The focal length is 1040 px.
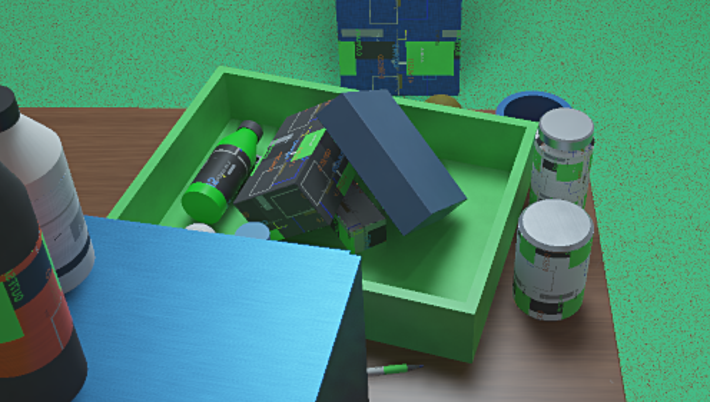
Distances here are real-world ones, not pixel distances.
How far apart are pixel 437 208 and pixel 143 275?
1.466 ft

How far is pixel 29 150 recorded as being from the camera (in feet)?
1.998

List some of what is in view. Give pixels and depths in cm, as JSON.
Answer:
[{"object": "box", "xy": [297, 179], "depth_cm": 107.9}, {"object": "jar", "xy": [563, 156], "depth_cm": 106.1}]

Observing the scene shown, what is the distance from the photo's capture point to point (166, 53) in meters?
2.758

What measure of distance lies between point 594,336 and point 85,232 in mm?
570

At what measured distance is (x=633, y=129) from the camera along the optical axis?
245.2cm

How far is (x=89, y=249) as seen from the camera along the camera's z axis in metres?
0.680

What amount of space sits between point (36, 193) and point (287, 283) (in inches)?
6.40

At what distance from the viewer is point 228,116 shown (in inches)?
51.74

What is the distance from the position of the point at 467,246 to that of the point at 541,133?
15.7cm

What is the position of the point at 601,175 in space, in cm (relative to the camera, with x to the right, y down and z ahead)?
(56.2, -5.9, 233.8)

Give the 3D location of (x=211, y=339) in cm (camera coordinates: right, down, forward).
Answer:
(-8.8, 8.5, 63.8)

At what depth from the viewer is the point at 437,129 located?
48.11 inches

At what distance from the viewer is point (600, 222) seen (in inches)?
87.69

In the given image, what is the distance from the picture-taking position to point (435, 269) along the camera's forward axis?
3.666 feet
